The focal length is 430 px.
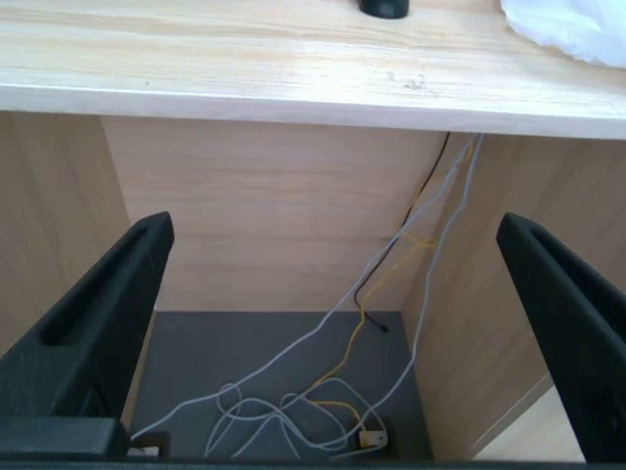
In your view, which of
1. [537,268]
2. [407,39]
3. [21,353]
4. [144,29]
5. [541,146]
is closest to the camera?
[21,353]

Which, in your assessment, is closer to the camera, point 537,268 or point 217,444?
point 537,268

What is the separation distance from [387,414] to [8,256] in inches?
36.44

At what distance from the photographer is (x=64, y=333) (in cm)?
8.6

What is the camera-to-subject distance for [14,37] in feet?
0.99

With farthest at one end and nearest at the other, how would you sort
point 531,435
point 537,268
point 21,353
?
point 531,435 → point 537,268 → point 21,353

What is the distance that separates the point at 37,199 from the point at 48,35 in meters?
0.37

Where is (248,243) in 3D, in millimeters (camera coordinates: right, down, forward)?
(-161, 22, 1074)

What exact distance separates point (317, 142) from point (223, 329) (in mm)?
631

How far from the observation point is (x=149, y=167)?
0.90m

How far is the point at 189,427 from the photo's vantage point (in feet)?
3.45

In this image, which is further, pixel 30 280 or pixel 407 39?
pixel 30 280

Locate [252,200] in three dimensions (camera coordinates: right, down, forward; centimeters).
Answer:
(-13.8, -7.7, 97.8)

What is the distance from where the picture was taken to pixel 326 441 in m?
1.05

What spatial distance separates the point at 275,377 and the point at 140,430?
1.160 ft

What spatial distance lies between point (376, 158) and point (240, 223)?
1.151ft

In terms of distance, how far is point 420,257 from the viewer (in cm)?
113.9

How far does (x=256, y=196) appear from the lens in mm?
969

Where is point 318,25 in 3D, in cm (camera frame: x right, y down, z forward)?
(0.5, -18.4, 38.2)

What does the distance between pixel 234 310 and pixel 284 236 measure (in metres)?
0.34

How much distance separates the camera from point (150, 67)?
285 millimetres

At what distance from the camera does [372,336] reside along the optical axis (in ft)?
4.10
